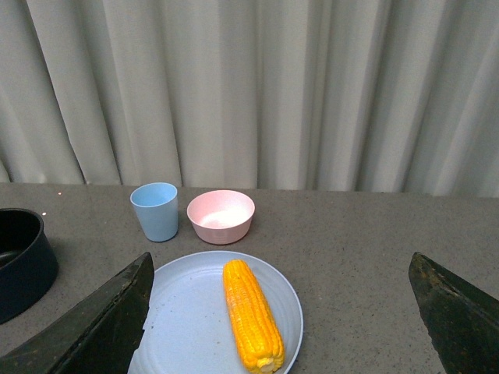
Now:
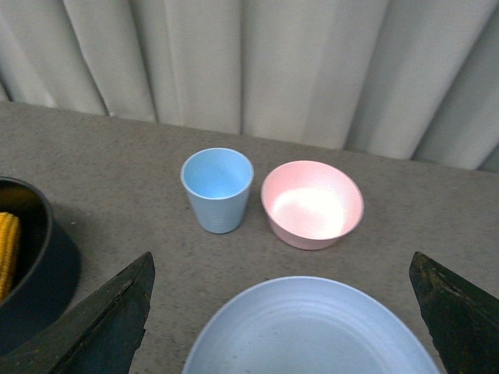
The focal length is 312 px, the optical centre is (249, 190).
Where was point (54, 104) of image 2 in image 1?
[45, 181]
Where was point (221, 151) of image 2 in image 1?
[158, 184]
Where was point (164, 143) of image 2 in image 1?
[125, 196]
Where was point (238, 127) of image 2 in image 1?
[179, 181]
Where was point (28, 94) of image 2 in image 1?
[26, 176]
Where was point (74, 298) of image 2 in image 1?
[52, 287]
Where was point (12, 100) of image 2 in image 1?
[12, 181]
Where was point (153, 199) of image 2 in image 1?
[115, 228]
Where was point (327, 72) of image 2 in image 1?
[227, 134]
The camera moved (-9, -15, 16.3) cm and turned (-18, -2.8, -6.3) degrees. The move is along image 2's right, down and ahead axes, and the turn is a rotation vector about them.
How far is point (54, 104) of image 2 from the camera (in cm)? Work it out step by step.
In image 1: (45, 181)
Lens distortion: small
Corrected for the turn = (45, 181) rotated by (18, 2.8, 6.3) degrees = (60, 57)
Shift in y = 57 - 104 = -47 px
Pixels from centre = 57 - 190 = -133 px
Depth = (focal length * move down - pixels from centre * move ahead) / shift = (312 * (-15) - (-133) * 16.3) / (-47) = (-4680 - (-2167.9)) / (-47) = -2512.1 / (-47) = 53.4 cm
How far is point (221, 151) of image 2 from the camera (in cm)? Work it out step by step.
In image 1: (158, 184)
Lens distortion: small
Corrected for the turn = (158, 184) rotated by (18, 2.8, 6.3) degrees = (176, 73)
Shift in y = 73 - 151 = -78 px
Pixels from centre = 73 - 190 = -117 px
Depth = (focal length * move down - pixels from centre * move ahead) / shift = (312 * (-15) - (-117) * 16.3) / (-78) = (-4680 - (-1907.1)) / (-78) = -2772.9 / (-78) = 35.6 cm
